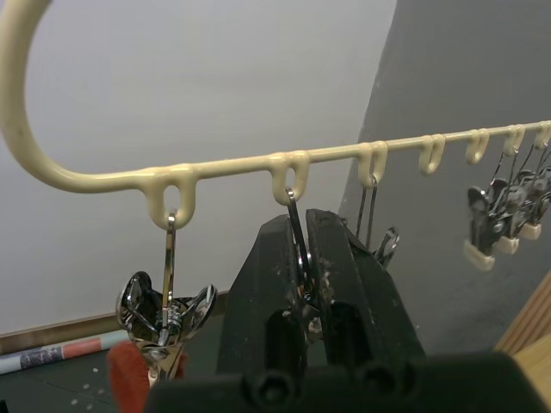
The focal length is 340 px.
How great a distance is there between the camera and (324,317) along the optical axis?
67mm

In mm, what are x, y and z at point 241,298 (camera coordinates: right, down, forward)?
(-7, 19, 72)

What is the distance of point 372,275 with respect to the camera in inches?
2.86

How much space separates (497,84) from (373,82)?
0.287m

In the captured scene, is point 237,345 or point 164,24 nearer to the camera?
point 237,345

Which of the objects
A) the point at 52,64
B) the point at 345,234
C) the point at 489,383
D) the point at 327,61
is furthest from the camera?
the point at 327,61

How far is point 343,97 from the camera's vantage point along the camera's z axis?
0.803 metres

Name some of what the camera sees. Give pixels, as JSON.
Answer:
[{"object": "end clip", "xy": [165, 303]}]

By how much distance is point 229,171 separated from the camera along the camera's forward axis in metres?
0.115

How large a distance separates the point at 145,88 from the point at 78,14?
141 mm

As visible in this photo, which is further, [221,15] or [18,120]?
[221,15]

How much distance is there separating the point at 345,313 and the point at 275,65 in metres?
0.703

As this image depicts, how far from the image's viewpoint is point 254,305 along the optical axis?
0.069 metres

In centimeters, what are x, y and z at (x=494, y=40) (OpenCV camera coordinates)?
(36.2, -27.9, 56.9)

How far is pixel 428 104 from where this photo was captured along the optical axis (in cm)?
71.1

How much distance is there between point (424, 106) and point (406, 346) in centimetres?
75.9

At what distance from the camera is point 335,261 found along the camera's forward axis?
7.4 cm

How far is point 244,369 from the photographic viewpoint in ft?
0.205
